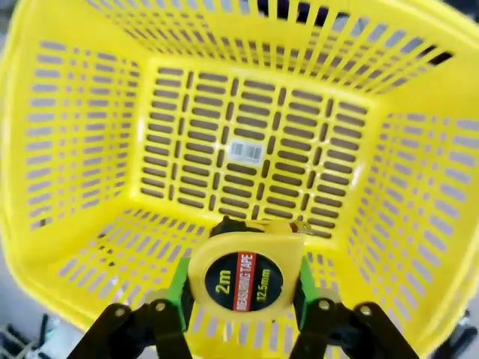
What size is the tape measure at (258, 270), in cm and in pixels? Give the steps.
Actual size ≈ 4.9 cm
Endpoints: (189, 265), (298, 273)
Apparent size = √((298 - 189)² + (273 - 265)²) = 109 px
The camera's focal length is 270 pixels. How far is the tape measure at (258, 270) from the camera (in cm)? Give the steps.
Depth = focal length × actual size / apparent size = 270 × 4.9 / 109 = 12.1 cm
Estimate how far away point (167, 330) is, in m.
0.081
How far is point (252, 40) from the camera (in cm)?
19.9
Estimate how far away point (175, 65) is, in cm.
29.0
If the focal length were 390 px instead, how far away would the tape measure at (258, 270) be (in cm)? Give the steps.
Depth = focal length × actual size / apparent size = 390 × 4.9 / 109 = 17.5 cm
